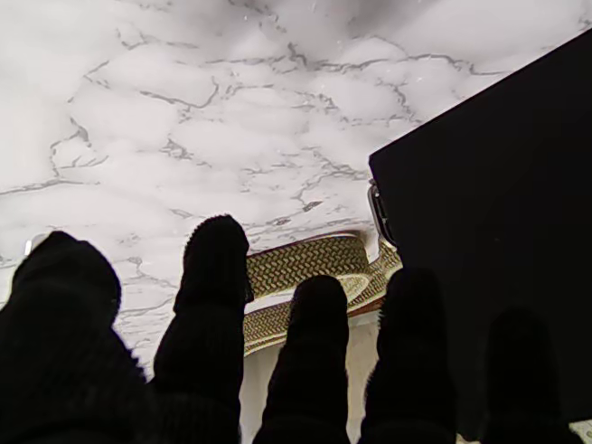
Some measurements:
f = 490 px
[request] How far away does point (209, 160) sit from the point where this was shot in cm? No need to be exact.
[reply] ~23 centimetres.
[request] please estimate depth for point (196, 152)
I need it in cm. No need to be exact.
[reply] ~22 centimetres.
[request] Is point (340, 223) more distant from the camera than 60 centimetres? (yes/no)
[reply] No.
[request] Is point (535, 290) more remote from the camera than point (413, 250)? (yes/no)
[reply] No.
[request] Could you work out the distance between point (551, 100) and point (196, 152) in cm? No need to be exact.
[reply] ~16 centimetres.
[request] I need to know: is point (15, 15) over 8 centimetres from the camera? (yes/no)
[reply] Yes.
